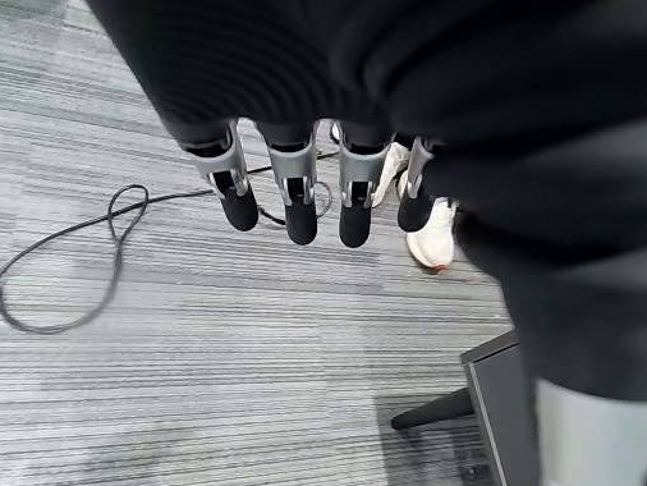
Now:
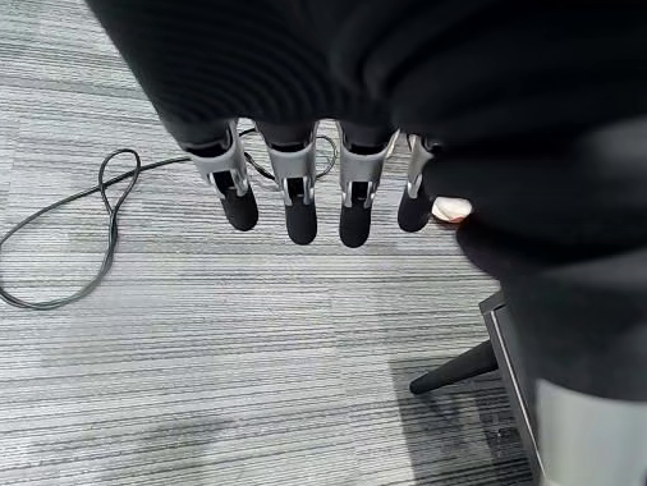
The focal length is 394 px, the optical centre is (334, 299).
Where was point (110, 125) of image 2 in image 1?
[120, 158]
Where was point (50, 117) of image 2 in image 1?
[61, 145]
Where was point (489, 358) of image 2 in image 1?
[465, 403]
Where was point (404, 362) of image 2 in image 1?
[387, 398]
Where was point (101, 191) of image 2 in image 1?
[108, 220]
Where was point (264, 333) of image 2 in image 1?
[257, 364]
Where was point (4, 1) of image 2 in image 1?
[21, 29]
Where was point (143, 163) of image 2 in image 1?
[151, 196]
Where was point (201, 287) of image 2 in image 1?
[199, 317]
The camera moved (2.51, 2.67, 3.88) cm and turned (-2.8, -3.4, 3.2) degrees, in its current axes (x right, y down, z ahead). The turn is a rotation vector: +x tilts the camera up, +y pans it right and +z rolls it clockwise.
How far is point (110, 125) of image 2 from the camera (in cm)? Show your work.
In image 1: (120, 158)
Lens distortion: small
With the camera's turn undone = (120, 158) rotated by (2.8, 3.4, -3.2) degrees = (138, 152)
Disparity in x = 138 - 110 = 28 px
Pixels from centre = 138 - 334 = -196 px
Depth = (focal length * move right - pixels from centre * move ahead) / disparity = (394 * 2.51 - (-196) * 3.88) / 28 = (988.94 - (-760.48)) / 28 = 1749.42 / 28 = 62.5 cm
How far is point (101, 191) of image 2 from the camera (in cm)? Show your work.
In image 1: (108, 220)
Lens distortion: small
With the camera's turn undone = (108, 220) rotated by (2.8, 3.4, -3.2) degrees = (132, 215)
Disparity in x = 132 - 101 = 31 px
Pixels from centre = 132 - 334 = -202 px
Depth = (focal length * move right - pixels from centre * move ahead) / disparity = (394 * 2.51 - (-202) * 3.88) / 31 = (988.94 - (-783.76)) / 31 = 1772.7 / 31 = 57.2 cm
